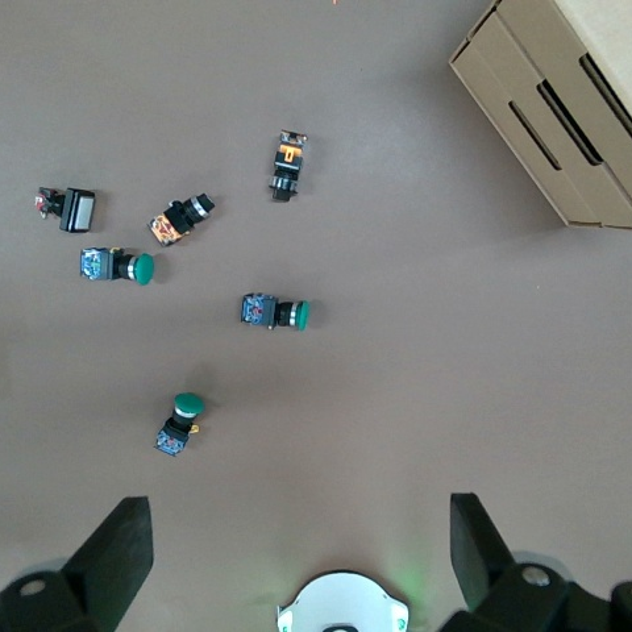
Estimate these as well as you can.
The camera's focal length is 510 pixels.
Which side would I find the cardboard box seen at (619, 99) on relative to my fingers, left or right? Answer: right
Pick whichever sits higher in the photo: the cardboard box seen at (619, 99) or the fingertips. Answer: the cardboard box seen at (619, 99)
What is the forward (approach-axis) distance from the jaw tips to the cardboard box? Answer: ~22 cm
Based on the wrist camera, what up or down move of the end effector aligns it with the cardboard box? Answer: 19 cm up
